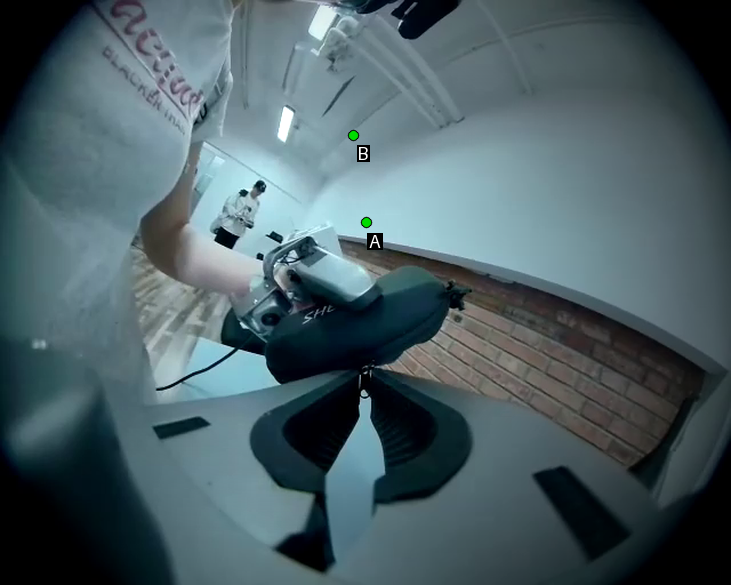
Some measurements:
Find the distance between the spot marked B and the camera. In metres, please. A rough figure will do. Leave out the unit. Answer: 2.18
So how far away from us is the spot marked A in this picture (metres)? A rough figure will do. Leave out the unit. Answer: 1.34
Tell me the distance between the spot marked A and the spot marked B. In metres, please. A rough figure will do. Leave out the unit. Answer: 2.02
